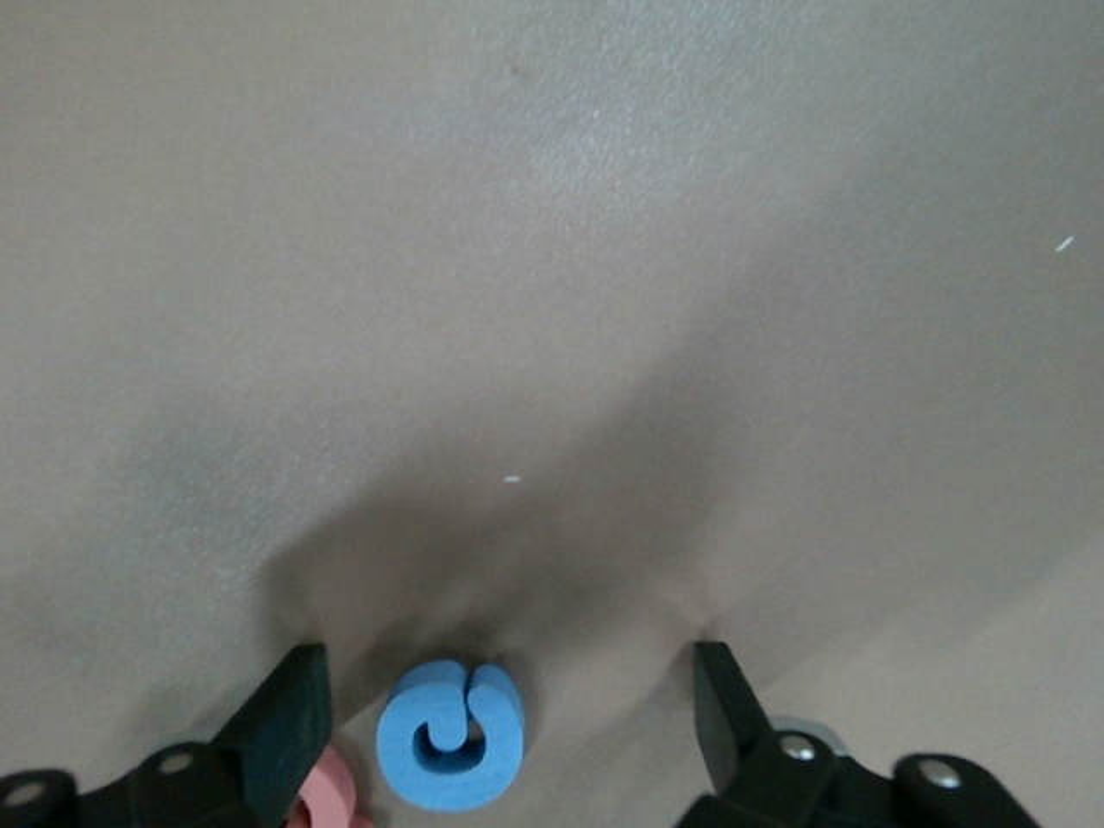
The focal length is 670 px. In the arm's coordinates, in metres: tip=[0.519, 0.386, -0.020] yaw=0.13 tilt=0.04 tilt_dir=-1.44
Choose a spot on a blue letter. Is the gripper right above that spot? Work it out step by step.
Blue letter: at (451, 733)
Going straight down, the gripper lands at: (511, 659)
Gap right in the picture: about -0.013 m
Gap up in the picture: about -0.004 m
Picture right, in the arm's axes = (cos(yaw), sin(yaw)) = (cos(0.13), sin(0.13)) = (0.992, 0.130)
Picture up, in the arm's axes = (-sin(yaw), cos(yaw)) = (-0.130, 0.992)
Move = gap right * picture right + gap up * picture up = -0.013 * (0.992, 0.130) + (-0.004) * (-0.130, 0.992) = (-0.012, -0.006) m
Target = tip + move = (0.519, 0.386) + (-0.012, -0.006) = (0.507, 0.380) m
Length of the move = sqrt((-0.012)^2 + (-0.006)^2) = 0.013 m
Lined up (within 0.02 m)? 0.013 < 0.02, so yes
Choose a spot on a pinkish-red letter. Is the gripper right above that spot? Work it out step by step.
Pinkish-red letter: at (325, 799)
Going straight down, the gripper lands at: (511, 659)
Gap right in the picture: about -0.040 m
Gap up in the picture: about -0.019 m
Picture right, in the arm's axes = (cos(yaw), sin(yaw)) = (cos(0.13), sin(0.13)) = (0.992, 0.130)
Picture up, in the arm's axes = (-sin(yaw), cos(yaw)) = (-0.130, 0.992)
Move = gap right * picture right + gap up * picture up = -0.040 * (0.992, 0.130) + (-0.019) * (-0.130, 0.992) = (-0.037, -0.024) m
Target = tip + move = (0.519, 0.386) + (-0.037, -0.024) = (0.482, 0.362) m
Length of the move = sqrt((-0.037)^2 + (-0.024)^2) = 0.044 m
Lined up (within 0.02 m)? 0.044 >= 0.02, so no
